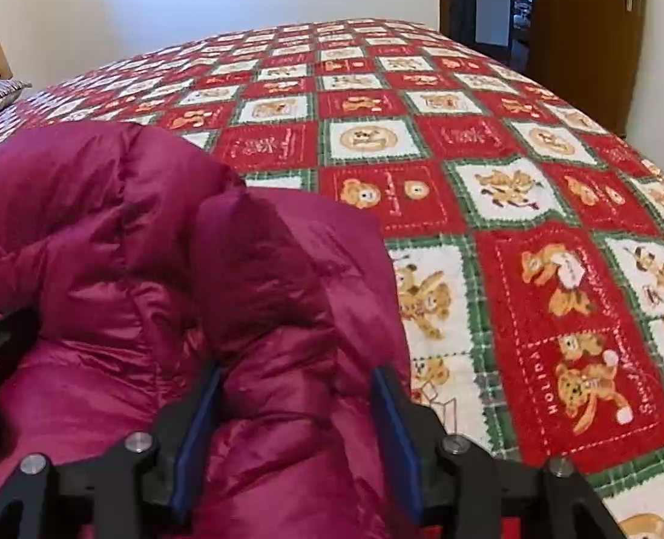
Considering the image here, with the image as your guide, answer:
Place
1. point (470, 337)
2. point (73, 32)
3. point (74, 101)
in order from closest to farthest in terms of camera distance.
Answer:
1. point (470, 337)
2. point (74, 101)
3. point (73, 32)

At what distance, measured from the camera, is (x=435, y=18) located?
1.789 meters

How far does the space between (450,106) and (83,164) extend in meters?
0.380

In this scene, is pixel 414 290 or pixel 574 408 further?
pixel 414 290

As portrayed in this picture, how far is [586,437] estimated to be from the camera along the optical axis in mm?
119

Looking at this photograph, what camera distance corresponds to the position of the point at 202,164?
0.428 ft

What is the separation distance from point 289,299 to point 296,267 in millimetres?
10

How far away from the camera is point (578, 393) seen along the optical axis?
13.3 centimetres

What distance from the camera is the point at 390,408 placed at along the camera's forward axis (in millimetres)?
88

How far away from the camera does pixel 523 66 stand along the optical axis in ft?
9.909

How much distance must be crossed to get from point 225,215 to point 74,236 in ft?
0.198

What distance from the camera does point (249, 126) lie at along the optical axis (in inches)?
14.09

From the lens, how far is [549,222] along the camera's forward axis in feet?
0.705

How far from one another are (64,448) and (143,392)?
34mm

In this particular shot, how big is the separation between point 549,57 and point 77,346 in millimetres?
2829

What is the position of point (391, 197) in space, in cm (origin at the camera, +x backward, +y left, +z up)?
(-25.1, -4.2, 4.9)

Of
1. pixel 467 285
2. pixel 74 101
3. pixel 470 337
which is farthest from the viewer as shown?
pixel 74 101

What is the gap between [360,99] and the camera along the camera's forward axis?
1.309 feet

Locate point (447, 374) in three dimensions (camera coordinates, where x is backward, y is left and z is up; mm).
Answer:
(-151, -50, -45)

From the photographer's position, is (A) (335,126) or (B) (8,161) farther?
(A) (335,126)

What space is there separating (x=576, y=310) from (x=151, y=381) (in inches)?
7.75

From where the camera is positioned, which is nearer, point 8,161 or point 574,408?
point 8,161

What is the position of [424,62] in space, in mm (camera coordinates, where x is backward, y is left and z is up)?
(-533, -160, 342)
